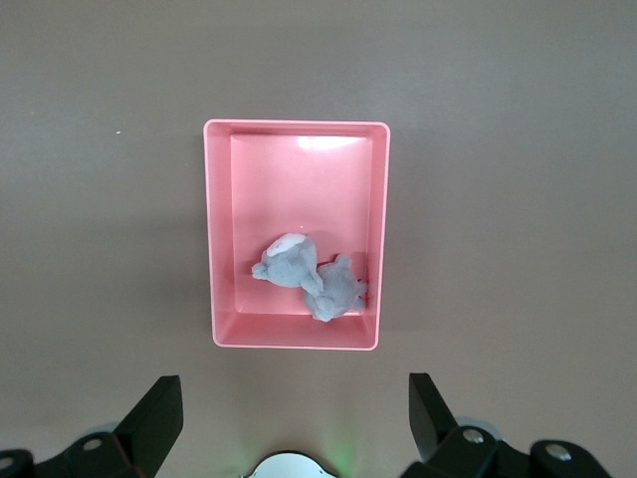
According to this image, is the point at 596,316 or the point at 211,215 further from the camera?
the point at 596,316

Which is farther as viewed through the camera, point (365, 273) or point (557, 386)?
point (557, 386)

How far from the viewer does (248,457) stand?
0.73 metres

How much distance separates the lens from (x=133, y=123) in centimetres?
59.4

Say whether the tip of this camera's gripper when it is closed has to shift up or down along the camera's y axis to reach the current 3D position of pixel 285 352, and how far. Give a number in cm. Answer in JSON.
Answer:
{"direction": "down", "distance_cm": 13.6}

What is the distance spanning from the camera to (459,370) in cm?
68.0

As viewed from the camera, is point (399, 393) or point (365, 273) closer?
point (365, 273)

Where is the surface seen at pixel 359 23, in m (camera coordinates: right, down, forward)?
(0.057, -0.316, 0.557)

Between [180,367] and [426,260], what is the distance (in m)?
0.47

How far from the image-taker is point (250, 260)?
64.2 centimetres

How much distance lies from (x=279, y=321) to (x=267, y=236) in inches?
5.59

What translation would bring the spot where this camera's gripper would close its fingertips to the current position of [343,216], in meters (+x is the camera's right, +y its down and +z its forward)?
(0.048, -0.098, 0.458)

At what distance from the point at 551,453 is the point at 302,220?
54.4 cm

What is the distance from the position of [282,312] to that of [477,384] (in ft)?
1.22

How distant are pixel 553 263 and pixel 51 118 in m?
0.84

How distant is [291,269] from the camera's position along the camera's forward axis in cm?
55.3

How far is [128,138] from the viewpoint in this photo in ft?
1.97

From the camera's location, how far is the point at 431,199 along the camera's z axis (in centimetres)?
61.3

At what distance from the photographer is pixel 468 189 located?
0.61 metres

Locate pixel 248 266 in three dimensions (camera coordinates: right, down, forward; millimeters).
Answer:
(-121, 43, 644)

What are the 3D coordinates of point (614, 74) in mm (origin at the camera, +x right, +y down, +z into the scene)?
(436, -247, 566)

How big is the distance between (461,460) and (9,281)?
0.80 meters

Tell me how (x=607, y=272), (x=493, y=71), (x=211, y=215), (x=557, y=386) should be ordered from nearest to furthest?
(x=211, y=215)
(x=493, y=71)
(x=607, y=272)
(x=557, y=386)

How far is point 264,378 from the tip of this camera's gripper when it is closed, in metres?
0.56

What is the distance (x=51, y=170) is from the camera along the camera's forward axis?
61.2cm

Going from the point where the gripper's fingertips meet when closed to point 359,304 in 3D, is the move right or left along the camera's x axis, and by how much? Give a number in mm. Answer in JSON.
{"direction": "right", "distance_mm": 75}

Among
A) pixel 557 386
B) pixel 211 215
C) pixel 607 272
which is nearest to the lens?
pixel 211 215
